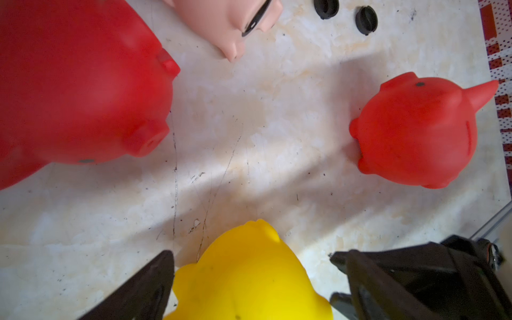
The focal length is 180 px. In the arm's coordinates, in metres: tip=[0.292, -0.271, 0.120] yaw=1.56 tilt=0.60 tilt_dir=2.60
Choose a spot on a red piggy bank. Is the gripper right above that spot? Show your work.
Red piggy bank: at (413, 129)
Going straight down, the gripper lands at: (225, 211)
Gap right in the image ~ 0.166 m
Gap up in the image ~ 0.080 m
Image right, in the arm's axes = (cos(yaw), sin(yaw)) = (cos(1.56), sin(1.56)) = (0.011, 1.000)
Image up, in the arm's axes = (-sin(yaw), cos(yaw)) = (-1.000, 0.011)
Move = gap right * image right + gap up * image up = 0.166 * (0.011, 1.000) + 0.080 * (-1.000, 0.011) = (-0.078, 0.167) m
Goal = tip + move = (0.292, -0.271) + (-0.078, 0.167) = (0.214, -0.104) m
Distance to move = sqrt((-0.078)**2 + 0.167**2) = 0.184 m
Lined up (within 0.02 m)? 0.184 >= 0.02, so no
